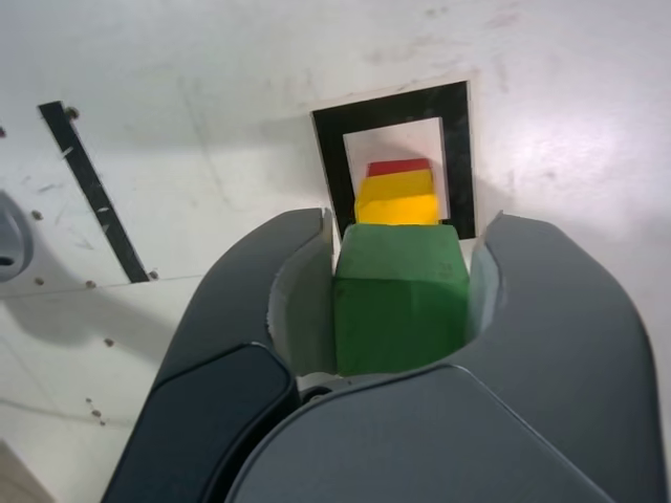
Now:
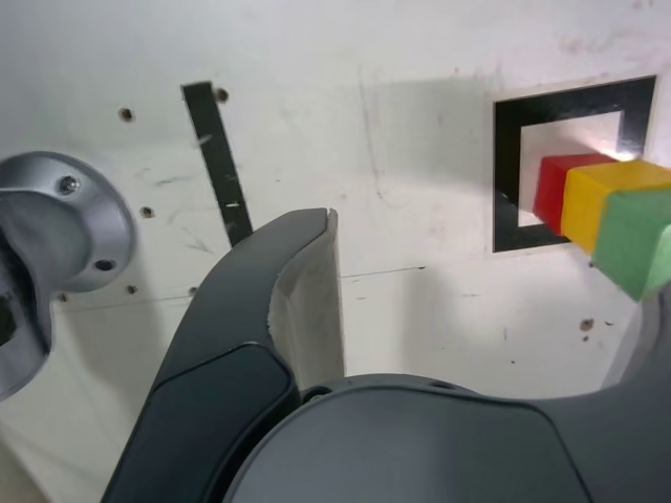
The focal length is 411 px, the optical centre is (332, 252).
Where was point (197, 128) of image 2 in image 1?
[59, 142]
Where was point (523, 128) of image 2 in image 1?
[345, 136]
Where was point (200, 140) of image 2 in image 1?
[64, 153]
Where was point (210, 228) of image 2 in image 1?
[90, 230]
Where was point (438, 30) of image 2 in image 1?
[245, 47]
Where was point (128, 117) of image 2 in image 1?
[2, 134]
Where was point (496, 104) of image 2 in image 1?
[313, 113]
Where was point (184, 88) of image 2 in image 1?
[40, 107]
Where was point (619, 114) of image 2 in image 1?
[437, 121]
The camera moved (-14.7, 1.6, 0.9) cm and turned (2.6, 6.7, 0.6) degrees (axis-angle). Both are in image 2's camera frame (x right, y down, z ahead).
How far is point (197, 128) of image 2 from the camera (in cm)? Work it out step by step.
Same point in image 1: (59, 142)
Lens distortion: small
With the camera's turn undone = (59, 142) rotated by (-2.6, -6.7, -0.6) degrees = (-14, 156)
Shift in x = -14 - 197 = -211 px
Pixels from centre = -14 - 332 = -346 px
Depth = (focal length * move right - pixels from centre * move ahead) / shift = (411 * (-14.7) - (-346) * 0.9) / (-211) = (-6041.7 - (-311.4)) / (-211) = -5730.3 / (-211) = 27.2 cm
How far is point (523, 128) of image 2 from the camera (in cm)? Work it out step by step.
Same point in image 1: (345, 136)
Lens distortion: small
With the camera's turn undone = (345, 136) rotated by (-2.6, -6.7, -0.6) degrees = (296, 156)
Shift in x = 296 - 523 = -227 px
Pixels from centre = 296 - 332 = -36 px
Depth = (focal length * move right - pixels from centre * move ahead) / shift = (411 * (-14.7) - (-36) * 0.9) / (-227) = (-6041.7 - (-32.4)) / (-227) = -6009.3 / (-227) = 26.5 cm
